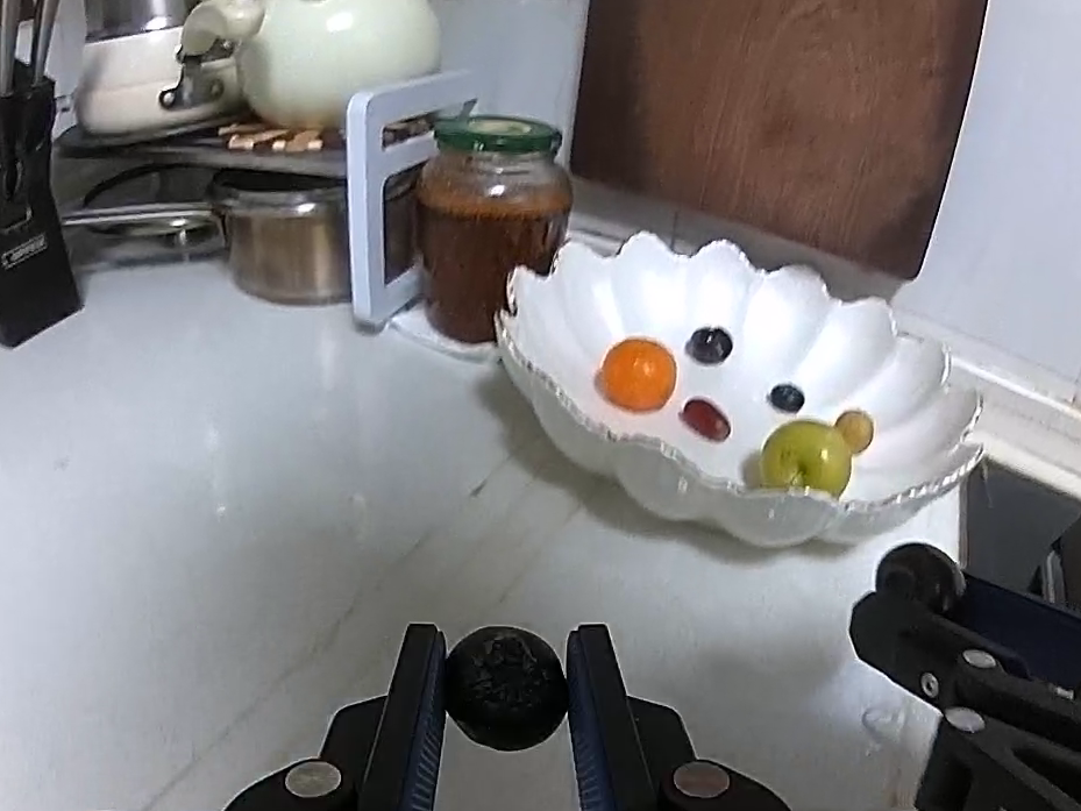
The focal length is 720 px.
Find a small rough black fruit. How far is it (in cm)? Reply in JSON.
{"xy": [505, 691], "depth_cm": 11.5}
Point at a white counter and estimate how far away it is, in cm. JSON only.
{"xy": [49, 546], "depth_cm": 31.1}
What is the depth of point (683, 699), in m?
0.273
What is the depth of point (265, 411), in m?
0.417
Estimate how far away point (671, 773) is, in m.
0.078
